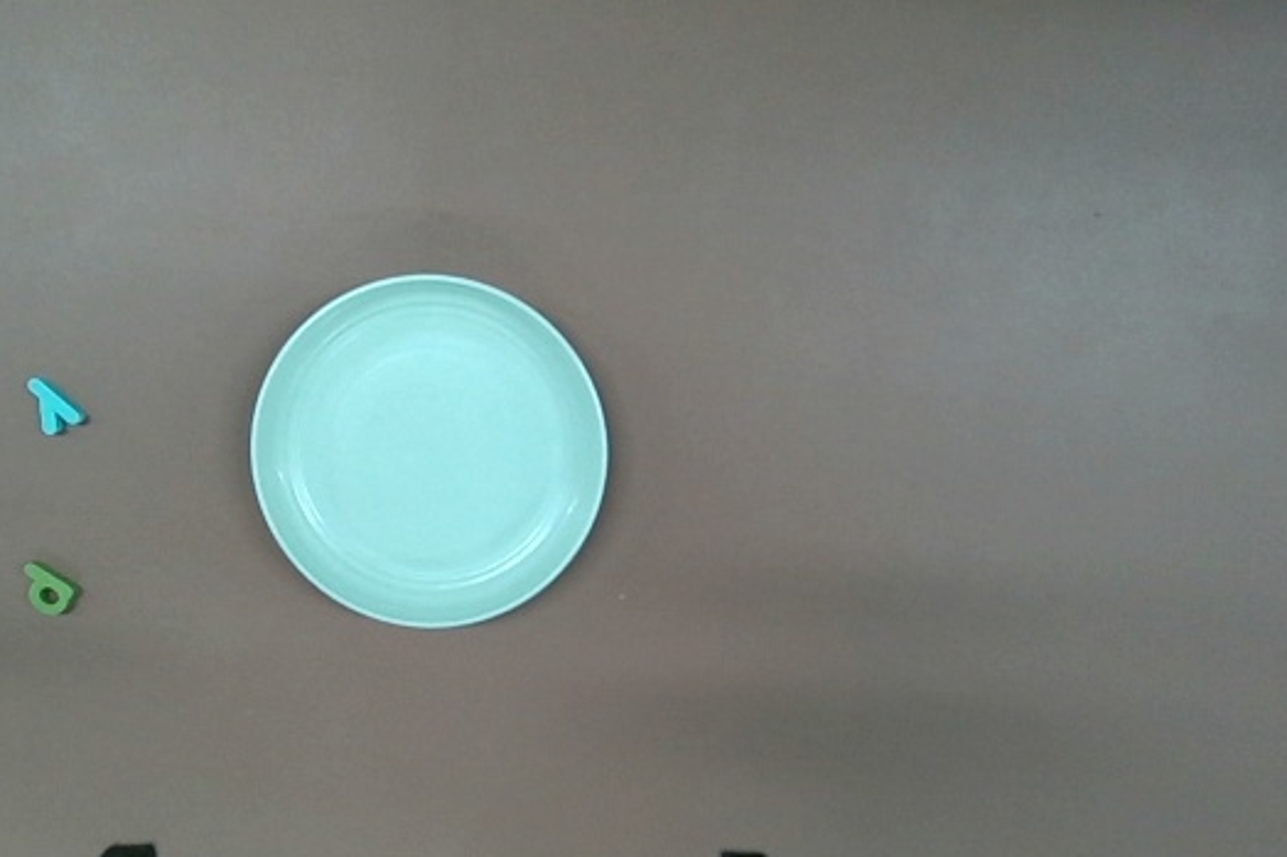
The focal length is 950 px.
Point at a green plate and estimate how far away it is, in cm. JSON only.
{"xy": [428, 453], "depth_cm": 55.1}
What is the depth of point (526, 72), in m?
0.513
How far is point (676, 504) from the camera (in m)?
0.562
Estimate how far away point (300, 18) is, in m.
0.507
